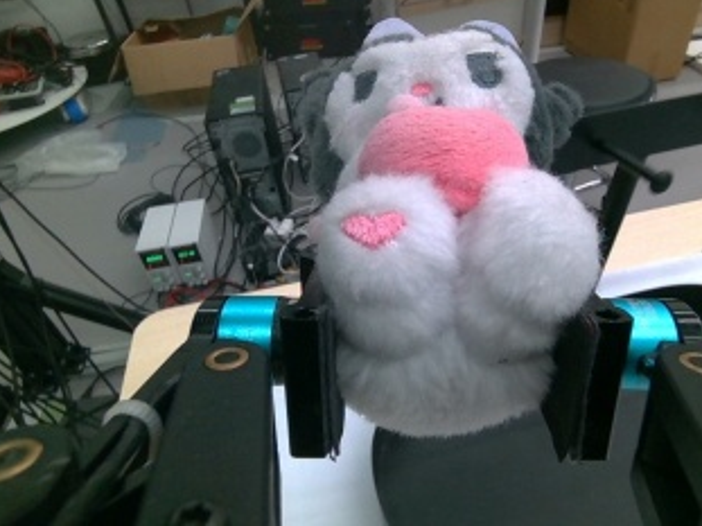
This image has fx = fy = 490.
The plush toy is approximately 4.4 cm in width.
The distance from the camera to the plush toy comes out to 8.0 cm.
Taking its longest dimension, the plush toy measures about 7.7 cm.
